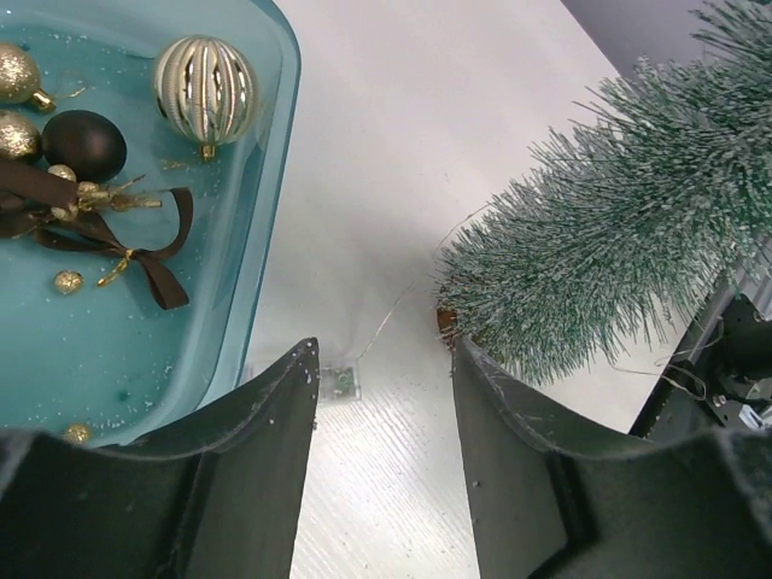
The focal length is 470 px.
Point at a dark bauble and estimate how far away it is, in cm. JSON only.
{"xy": [81, 139], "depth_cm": 29.6}
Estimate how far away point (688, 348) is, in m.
0.55
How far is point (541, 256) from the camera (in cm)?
28.0
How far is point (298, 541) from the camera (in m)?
0.31
